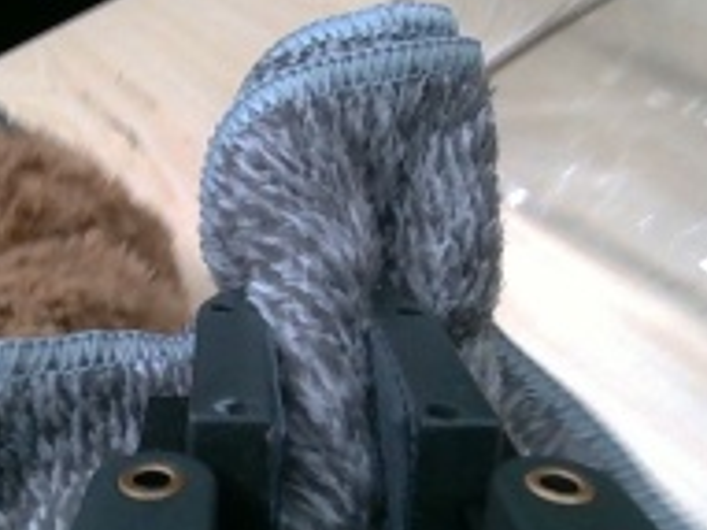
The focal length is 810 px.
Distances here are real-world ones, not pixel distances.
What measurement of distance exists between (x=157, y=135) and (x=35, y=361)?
346mm

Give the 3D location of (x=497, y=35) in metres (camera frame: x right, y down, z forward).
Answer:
(0.073, -0.120, 0.441)

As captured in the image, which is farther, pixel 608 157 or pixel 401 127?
pixel 608 157

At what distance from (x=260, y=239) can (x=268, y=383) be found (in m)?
0.030

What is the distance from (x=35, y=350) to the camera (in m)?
0.109

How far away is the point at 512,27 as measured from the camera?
0.445 metres

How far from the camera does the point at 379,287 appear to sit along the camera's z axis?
0.116 m

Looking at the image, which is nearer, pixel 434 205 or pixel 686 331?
pixel 434 205

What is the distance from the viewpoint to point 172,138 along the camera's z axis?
0.432 metres

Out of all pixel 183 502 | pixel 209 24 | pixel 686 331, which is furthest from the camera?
pixel 209 24

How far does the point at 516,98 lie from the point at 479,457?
34.5 centimetres

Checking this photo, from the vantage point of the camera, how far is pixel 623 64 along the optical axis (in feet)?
1.329

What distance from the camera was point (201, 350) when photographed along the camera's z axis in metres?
0.087

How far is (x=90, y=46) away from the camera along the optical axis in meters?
0.536

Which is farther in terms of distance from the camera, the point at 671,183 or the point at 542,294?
the point at 671,183

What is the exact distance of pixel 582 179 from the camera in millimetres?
351

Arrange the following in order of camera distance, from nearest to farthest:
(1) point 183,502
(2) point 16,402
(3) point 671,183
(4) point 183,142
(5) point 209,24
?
(1) point 183,502 < (2) point 16,402 < (3) point 671,183 < (4) point 183,142 < (5) point 209,24

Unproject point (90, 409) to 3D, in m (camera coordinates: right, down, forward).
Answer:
(-0.036, 0.020, 0.107)

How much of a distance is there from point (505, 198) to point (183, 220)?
14.6 centimetres

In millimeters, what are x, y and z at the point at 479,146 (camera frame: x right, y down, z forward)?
(18, -18, 126)

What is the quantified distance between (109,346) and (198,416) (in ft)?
0.148

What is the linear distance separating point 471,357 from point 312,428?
38mm

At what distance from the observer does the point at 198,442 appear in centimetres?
7.4
